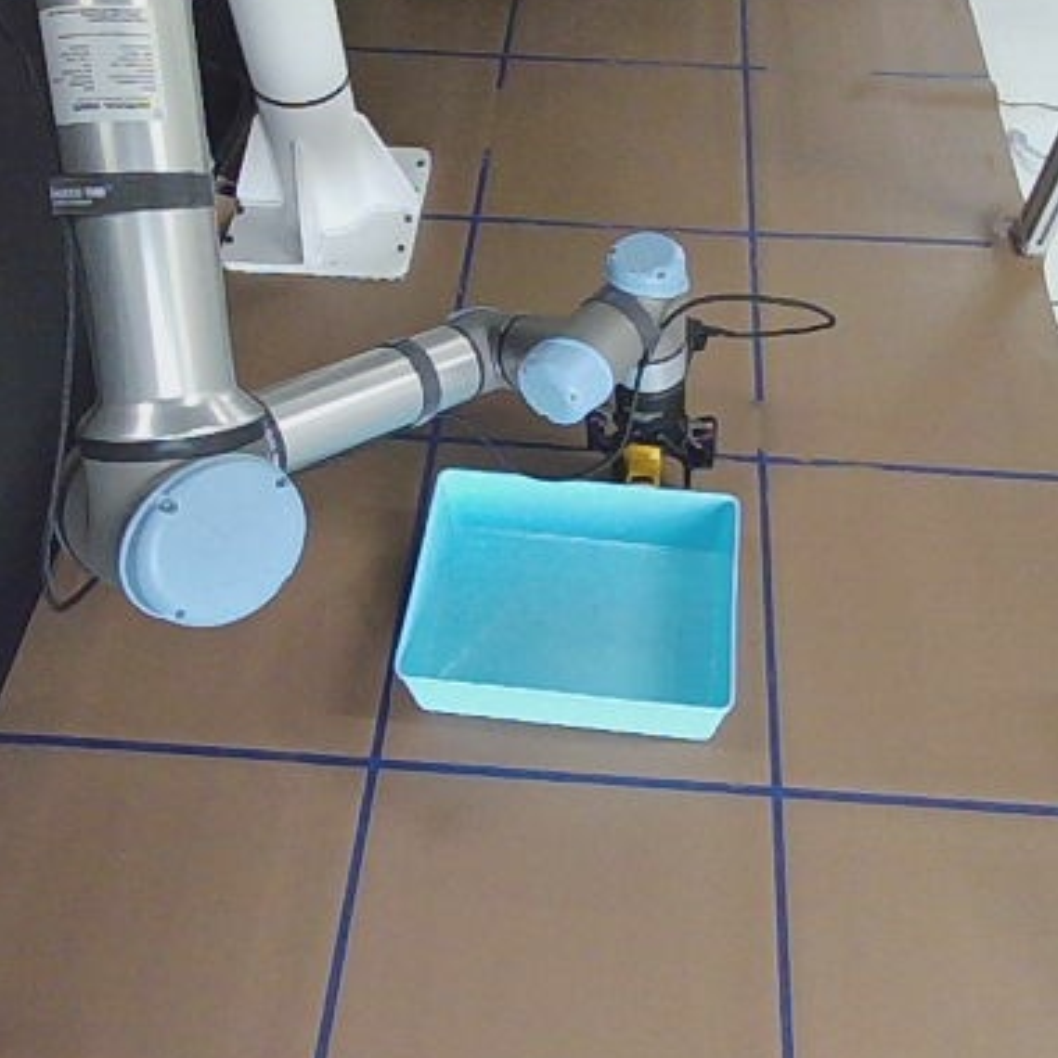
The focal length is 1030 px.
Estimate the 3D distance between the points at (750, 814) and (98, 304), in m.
0.731
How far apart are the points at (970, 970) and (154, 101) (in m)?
0.943
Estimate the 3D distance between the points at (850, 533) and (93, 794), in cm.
84.4
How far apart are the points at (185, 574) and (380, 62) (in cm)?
130.3
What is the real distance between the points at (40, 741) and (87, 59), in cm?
72.5
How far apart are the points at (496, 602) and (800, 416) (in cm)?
45.0
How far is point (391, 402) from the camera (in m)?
0.909
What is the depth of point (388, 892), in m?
0.954
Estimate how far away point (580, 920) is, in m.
0.937
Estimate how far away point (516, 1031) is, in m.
0.889
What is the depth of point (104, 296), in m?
0.619
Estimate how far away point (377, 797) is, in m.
1.004
